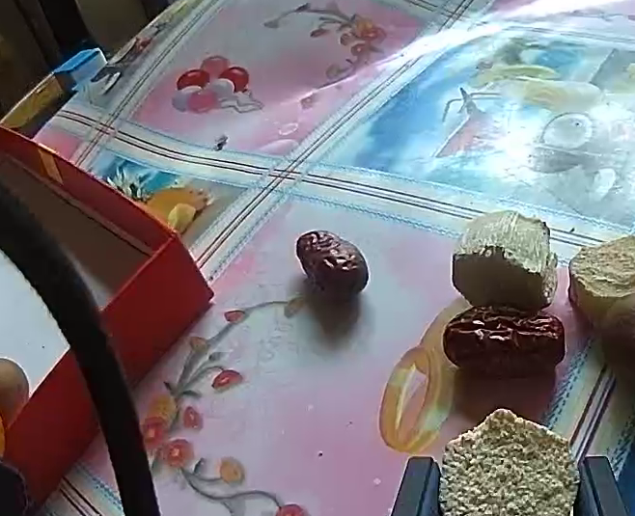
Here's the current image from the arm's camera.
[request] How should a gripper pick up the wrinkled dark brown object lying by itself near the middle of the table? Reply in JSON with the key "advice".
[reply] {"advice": "Close the jaws gently on its opposite sides, using only enough force to hold it without crushing it."}
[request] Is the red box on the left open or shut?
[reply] Open
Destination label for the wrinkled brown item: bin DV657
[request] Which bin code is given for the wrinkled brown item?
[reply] DV657
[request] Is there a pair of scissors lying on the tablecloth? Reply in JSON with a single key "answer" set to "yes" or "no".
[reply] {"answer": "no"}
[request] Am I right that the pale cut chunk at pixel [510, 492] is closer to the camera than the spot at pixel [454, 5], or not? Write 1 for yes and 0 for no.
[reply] 1
